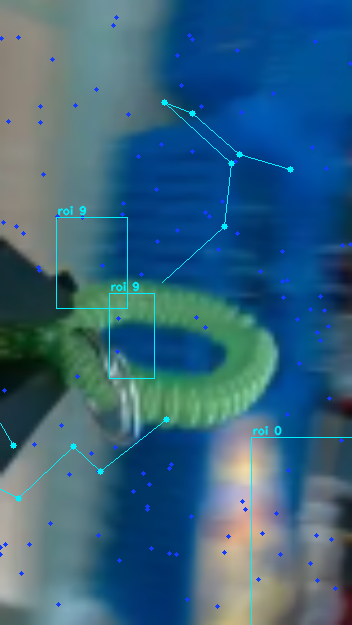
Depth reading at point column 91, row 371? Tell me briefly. I'd estimate 10.1 cm.
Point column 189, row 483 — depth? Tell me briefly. About 22.3 cm from the camera.
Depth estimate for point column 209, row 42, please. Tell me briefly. Roughly 21.5 cm from the viewpoint.
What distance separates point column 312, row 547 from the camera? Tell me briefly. 214.6 cm.
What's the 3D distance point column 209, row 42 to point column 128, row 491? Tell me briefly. Best guess: 18.8 cm.
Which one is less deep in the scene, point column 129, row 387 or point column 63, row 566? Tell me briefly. Looks like point column 129, row 387.
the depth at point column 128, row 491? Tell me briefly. I'd say 24.4 cm.
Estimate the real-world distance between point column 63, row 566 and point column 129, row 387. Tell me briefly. Looks like 15.7 cm.
